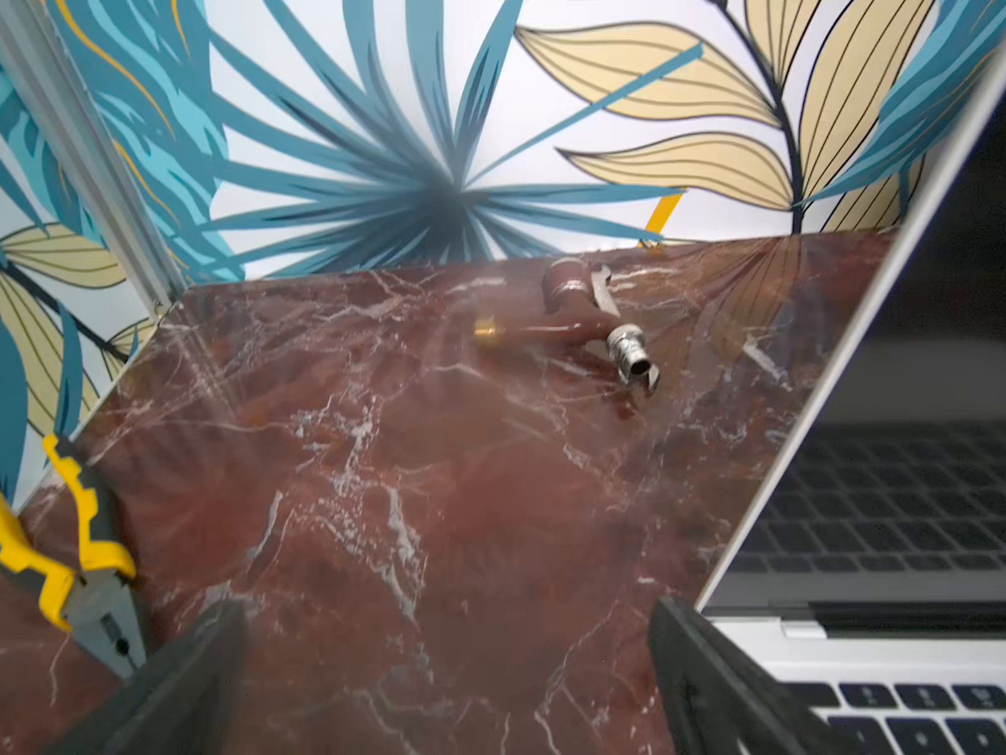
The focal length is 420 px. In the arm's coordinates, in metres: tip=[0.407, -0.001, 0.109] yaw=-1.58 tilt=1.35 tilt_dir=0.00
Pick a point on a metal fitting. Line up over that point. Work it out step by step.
Metal fitting: at (593, 321)
Spot straight below the gripper: (456, 734)
Offset right in the picture ≈ 0.101 m
Offset up in the picture ≈ 0.204 m
Picture right, in the arm's axes = (cos(yaw), sin(yaw)) = (cos(-1.58), sin(-1.58)) = (-0.009, -1.000)
Picture up, in the arm's axes = (-sin(yaw), cos(yaw)) = (1.000, -0.009)
Move = offset right · picture right + offset up · picture up = 0.101 · (-0.009, -1.000) + 0.204 · (1.000, -0.009) = (0.203, -0.103) m
New position = tip + move = (0.407, -0.001) + (0.203, -0.103) = (0.610, -0.104) m
Distance to move = √(0.203² + (-0.103)²) = 0.228 m
Lined up before the move (within 0.02 m)? 0.228 ≥ 0.02, so no
